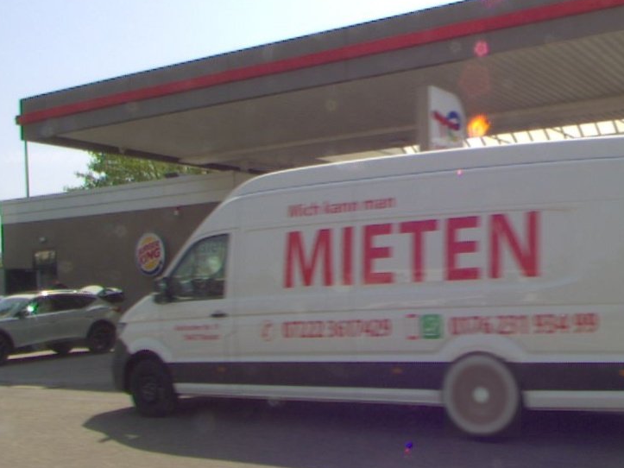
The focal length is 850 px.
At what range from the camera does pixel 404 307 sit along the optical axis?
8.37m

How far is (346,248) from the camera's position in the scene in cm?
888

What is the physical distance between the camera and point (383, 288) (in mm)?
8559

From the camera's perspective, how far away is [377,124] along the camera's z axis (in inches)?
747

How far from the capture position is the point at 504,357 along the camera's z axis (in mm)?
7683

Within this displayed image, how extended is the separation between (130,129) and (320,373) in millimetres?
12038

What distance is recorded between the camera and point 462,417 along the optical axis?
313 inches

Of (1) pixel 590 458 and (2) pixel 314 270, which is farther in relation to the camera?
(2) pixel 314 270

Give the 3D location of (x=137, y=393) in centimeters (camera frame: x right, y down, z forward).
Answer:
(-211, 189, 1066)

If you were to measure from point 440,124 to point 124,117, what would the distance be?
900 centimetres

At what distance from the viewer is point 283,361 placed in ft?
30.5

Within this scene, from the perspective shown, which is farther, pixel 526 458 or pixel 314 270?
pixel 314 270

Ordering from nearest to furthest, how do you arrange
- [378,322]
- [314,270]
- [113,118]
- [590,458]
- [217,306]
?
[590,458]
[378,322]
[314,270]
[217,306]
[113,118]

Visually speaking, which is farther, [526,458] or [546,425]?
[546,425]

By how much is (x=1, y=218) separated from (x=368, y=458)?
2478 centimetres

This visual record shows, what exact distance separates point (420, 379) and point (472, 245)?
4.46ft

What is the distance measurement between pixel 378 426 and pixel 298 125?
424 inches

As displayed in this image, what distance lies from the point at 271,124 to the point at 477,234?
1149 centimetres

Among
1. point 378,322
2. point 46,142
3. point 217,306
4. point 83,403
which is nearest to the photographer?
point 378,322

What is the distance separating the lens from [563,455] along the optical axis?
23.9 feet

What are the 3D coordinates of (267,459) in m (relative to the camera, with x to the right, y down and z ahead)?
(-0.41, 2.05, 8.00)

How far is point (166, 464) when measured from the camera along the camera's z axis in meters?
8.06

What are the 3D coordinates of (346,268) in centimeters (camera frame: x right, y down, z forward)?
(37, 34, 887)
